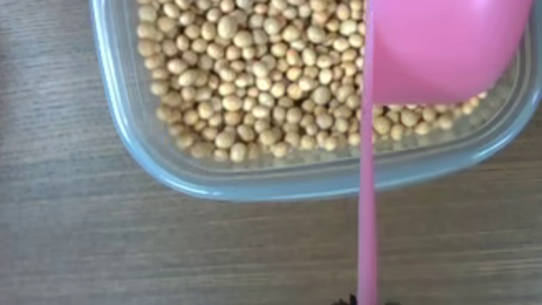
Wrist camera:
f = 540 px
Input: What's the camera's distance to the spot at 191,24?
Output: 8.5 inches.
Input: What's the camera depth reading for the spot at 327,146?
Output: 8.6 inches.
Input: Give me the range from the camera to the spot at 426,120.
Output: 8.4 inches.
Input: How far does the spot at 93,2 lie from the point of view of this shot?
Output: 7.8 inches.
